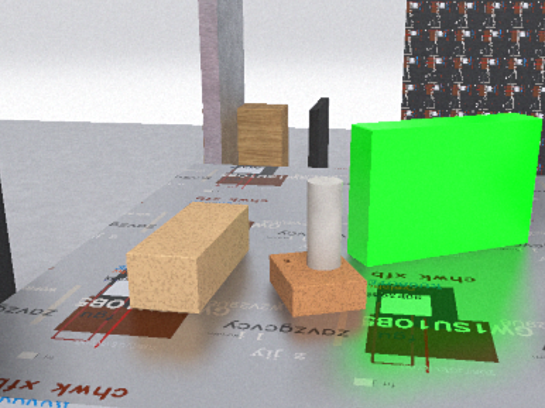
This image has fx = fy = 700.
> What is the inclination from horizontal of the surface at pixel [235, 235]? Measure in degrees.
90
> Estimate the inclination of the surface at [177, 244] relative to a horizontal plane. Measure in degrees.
0
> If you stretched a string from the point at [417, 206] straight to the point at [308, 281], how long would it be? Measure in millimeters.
137
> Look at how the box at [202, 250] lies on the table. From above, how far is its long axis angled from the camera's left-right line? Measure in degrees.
77
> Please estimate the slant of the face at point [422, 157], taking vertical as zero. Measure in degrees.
0
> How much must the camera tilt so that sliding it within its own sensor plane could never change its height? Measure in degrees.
75
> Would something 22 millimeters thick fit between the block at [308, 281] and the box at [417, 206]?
Yes
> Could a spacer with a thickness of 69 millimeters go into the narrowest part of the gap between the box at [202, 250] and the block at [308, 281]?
No
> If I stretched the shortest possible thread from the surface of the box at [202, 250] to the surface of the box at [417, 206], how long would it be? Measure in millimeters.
84
